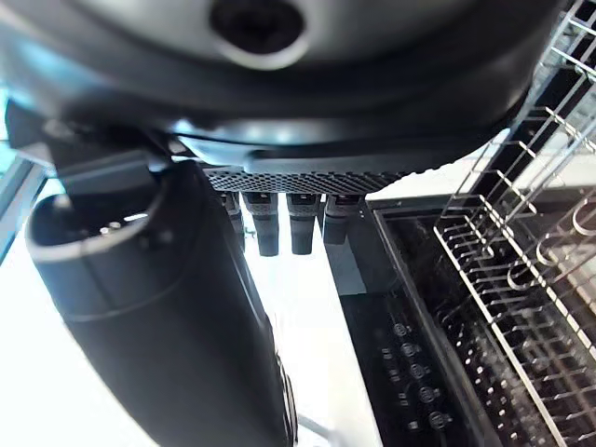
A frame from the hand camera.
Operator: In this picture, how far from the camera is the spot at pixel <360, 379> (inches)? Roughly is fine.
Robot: 11 inches.
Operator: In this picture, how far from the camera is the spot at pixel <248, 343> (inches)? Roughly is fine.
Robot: 3 inches.
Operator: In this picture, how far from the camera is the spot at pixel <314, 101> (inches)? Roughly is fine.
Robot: 2 inches.
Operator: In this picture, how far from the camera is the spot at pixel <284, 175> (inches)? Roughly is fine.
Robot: 4 inches.
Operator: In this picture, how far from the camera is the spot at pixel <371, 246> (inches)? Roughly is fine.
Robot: 17 inches.
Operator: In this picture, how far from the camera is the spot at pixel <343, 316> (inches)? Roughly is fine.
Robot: 13 inches.
